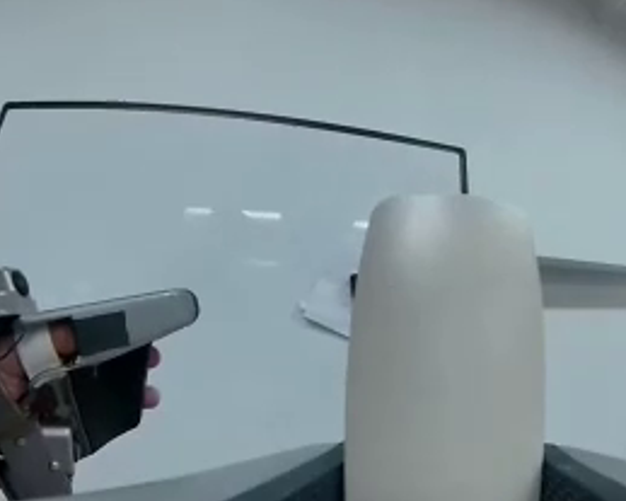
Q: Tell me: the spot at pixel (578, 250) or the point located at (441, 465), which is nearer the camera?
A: the point located at (441, 465)
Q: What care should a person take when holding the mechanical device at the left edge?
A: Keep fingertips clear of its moving parts.
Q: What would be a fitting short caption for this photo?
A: Gripper view over a pale surface
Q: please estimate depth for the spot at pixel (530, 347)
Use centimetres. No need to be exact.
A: roughly 8 cm
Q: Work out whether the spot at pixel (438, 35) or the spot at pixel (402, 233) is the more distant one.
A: the spot at pixel (438, 35)
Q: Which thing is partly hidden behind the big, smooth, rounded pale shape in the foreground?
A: a small white object
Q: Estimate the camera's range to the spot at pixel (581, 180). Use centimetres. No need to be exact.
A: roughly 114 cm
